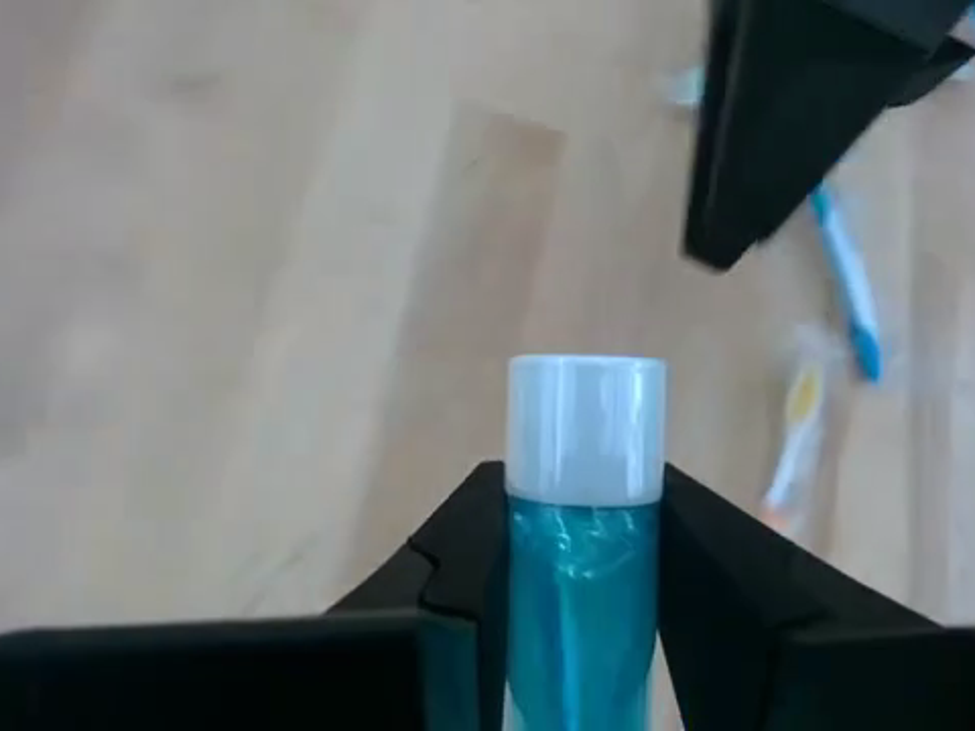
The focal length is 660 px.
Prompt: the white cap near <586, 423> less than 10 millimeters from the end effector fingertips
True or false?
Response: False.

